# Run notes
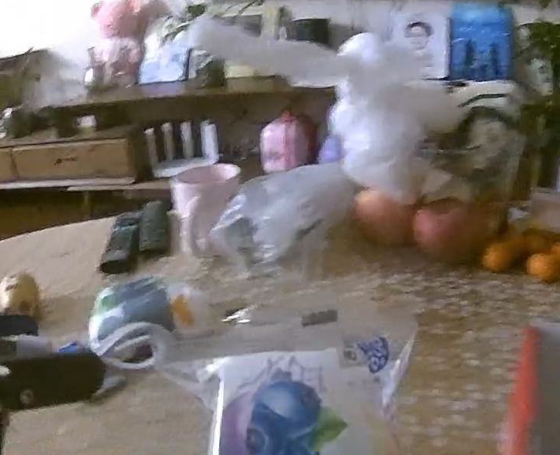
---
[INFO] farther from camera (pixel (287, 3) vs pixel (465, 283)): pixel (287, 3)
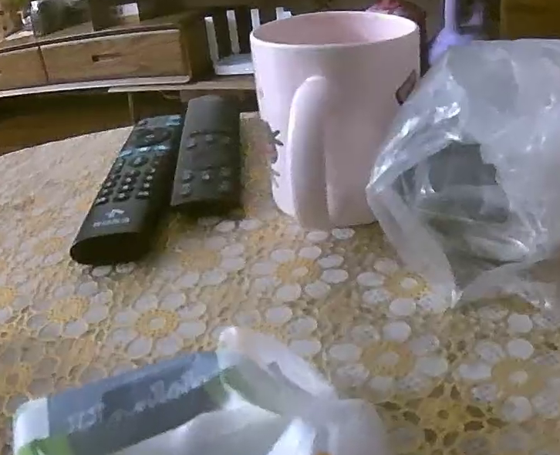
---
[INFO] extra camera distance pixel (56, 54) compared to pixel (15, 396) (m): 1.55
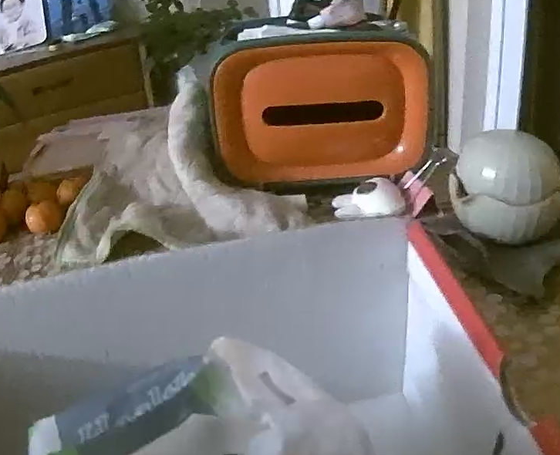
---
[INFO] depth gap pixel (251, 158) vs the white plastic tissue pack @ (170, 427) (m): 0.37
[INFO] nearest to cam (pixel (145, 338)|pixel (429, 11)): pixel (145, 338)
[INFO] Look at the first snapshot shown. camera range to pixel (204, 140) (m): 2.12
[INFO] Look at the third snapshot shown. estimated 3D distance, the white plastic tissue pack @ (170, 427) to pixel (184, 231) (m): 0.33
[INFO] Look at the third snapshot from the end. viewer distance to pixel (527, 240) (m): 0.63
